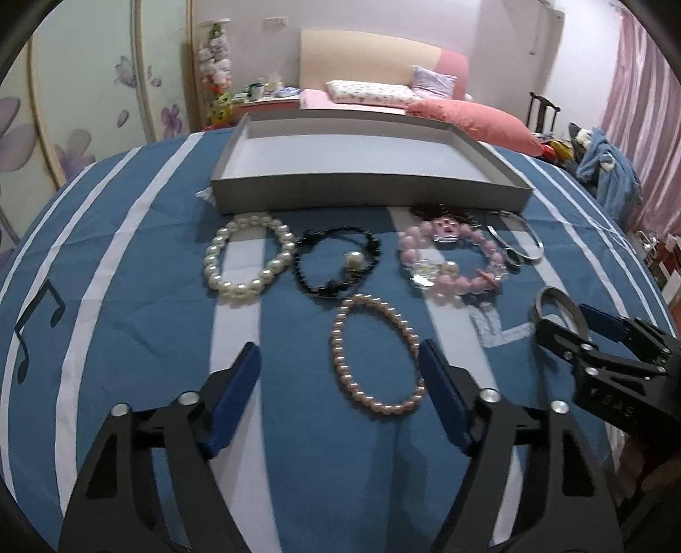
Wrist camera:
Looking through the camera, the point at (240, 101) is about 150 cm away.
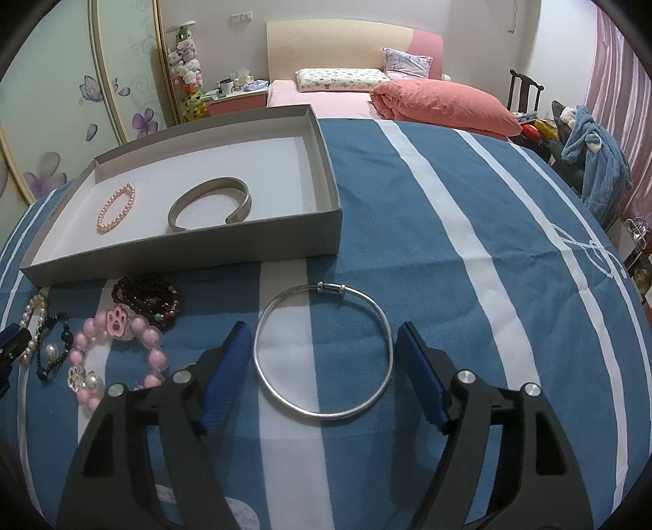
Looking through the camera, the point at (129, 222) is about 17 cm away.
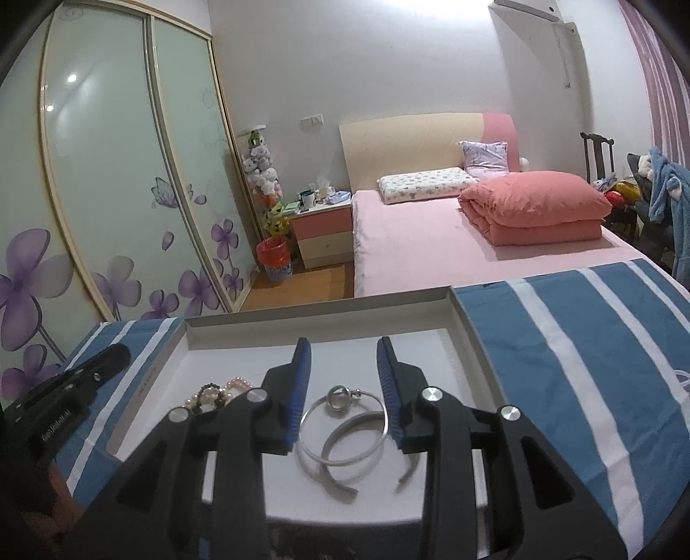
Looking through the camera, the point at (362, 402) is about 20 cm away.
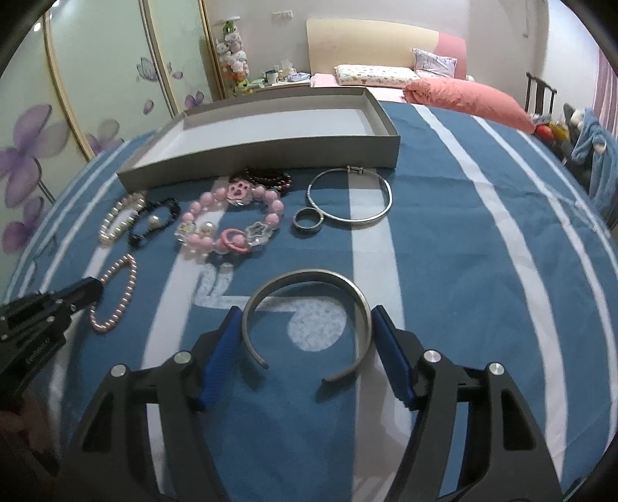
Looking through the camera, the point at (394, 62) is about 147 cm away.
